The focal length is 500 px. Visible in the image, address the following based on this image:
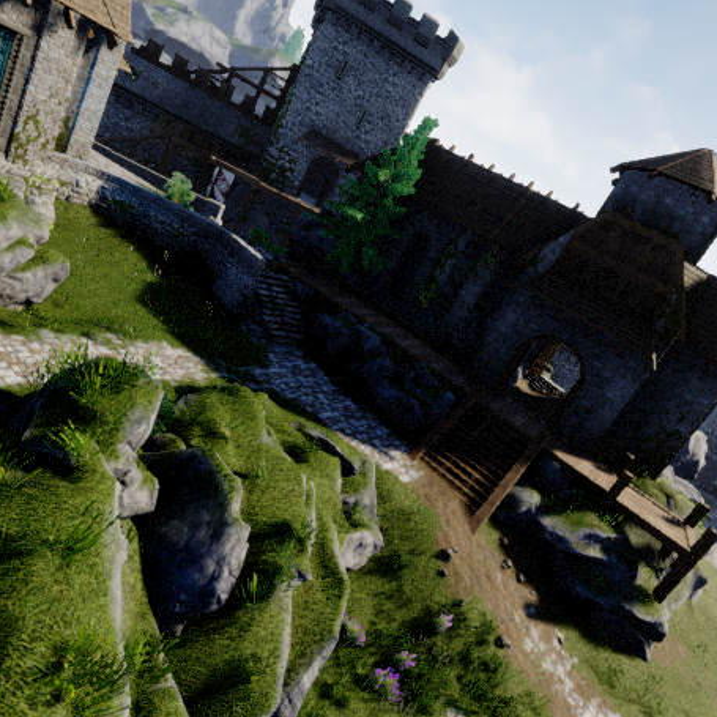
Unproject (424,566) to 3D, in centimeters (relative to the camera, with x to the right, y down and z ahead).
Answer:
(187, 591, 1474)

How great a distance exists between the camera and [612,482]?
19806mm

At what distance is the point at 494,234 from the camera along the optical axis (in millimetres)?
25348

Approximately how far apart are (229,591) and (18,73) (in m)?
18.1

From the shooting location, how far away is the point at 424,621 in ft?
45.1

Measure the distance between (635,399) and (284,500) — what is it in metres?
18.3

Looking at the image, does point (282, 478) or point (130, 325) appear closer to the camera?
point (282, 478)

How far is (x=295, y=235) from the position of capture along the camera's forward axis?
26741 millimetres

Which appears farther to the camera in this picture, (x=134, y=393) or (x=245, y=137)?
(x=245, y=137)

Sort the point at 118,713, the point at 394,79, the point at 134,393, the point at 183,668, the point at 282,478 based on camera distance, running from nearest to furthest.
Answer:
the point at 118,713
the point at 183,668
the point at 134,393
the point at 282,478
the point at 394,79

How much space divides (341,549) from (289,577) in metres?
2.61

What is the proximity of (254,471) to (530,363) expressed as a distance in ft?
80.1

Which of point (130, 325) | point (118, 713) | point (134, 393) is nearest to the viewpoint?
point (118, 713)

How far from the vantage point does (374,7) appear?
37.5 metres

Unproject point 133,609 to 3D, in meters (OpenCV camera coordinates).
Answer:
(-3.77, 4.15, 8.54)

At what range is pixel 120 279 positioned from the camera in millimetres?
19139

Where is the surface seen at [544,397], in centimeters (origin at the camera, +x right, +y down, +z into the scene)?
(1148, 234, 3156)

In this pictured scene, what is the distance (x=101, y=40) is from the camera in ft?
66.3

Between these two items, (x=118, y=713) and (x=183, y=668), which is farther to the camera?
(x=183, y=668)

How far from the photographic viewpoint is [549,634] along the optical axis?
16.1m

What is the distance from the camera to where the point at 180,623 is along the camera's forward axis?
9006 mm

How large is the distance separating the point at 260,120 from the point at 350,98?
815 cm

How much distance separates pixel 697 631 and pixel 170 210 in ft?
95.7
